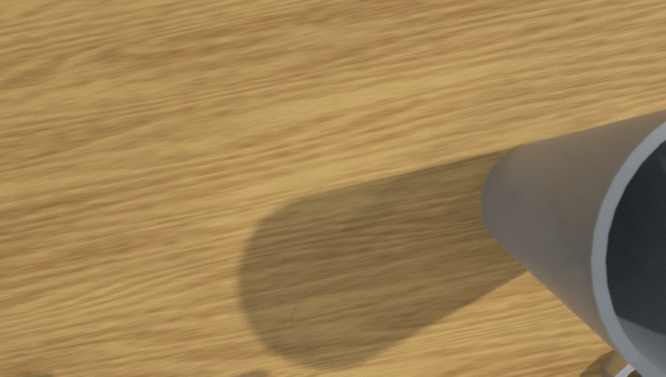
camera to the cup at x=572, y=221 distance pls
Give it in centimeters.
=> 11.0cm
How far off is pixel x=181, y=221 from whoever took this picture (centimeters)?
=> 19.2cm
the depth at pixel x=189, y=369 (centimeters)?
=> 19.7cm
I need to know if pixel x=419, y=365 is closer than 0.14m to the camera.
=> no
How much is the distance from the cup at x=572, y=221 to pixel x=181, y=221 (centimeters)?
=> 14.0cm
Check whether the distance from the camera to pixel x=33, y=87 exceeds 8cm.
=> yes
